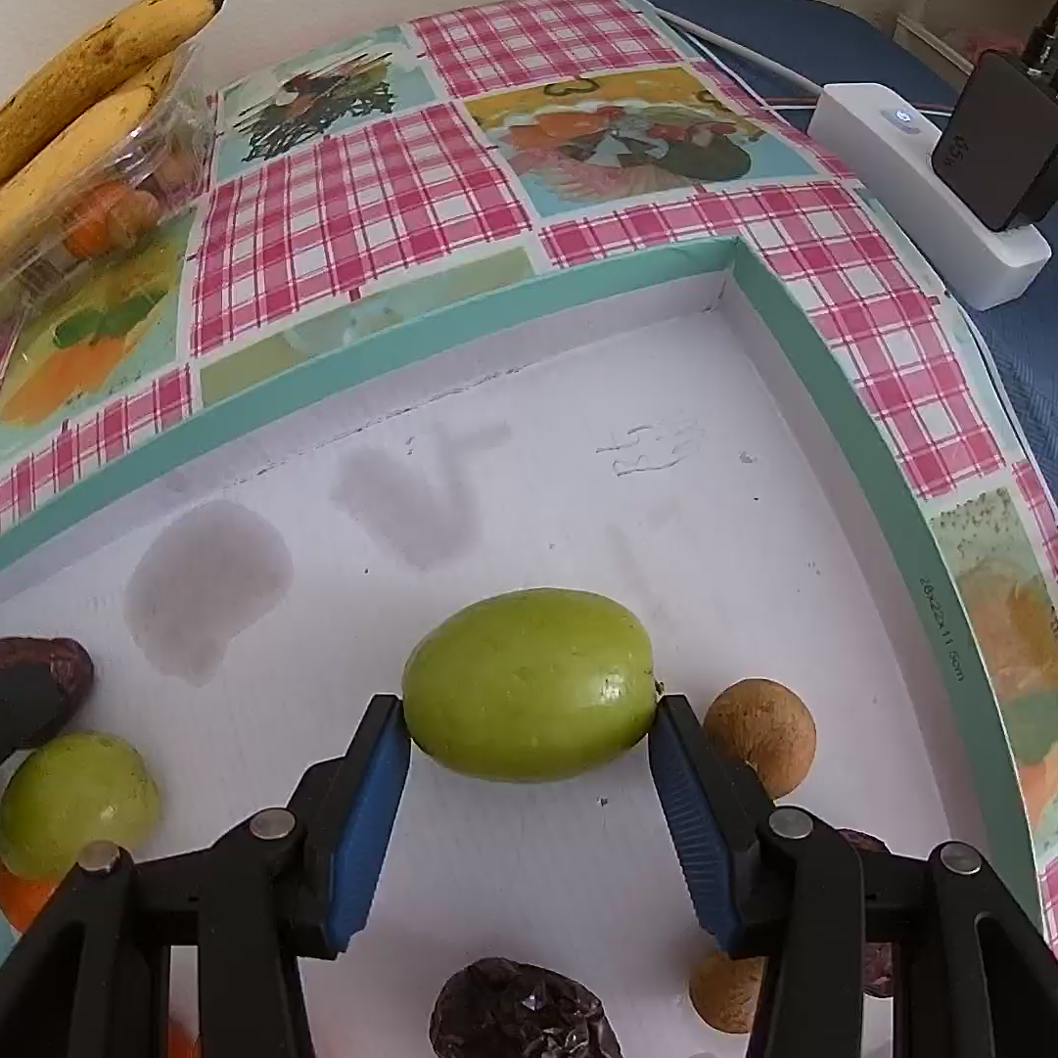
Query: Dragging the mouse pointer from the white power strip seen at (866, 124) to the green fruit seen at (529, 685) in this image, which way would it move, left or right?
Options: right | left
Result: left
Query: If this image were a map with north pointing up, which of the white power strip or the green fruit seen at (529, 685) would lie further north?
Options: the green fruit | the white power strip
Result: the white power strip
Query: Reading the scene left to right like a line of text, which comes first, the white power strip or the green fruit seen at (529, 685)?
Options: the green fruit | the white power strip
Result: the green fruit
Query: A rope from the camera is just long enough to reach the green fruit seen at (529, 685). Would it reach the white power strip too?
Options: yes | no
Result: no
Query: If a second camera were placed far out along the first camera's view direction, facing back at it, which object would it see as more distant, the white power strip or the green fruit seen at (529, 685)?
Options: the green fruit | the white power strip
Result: the green fruit
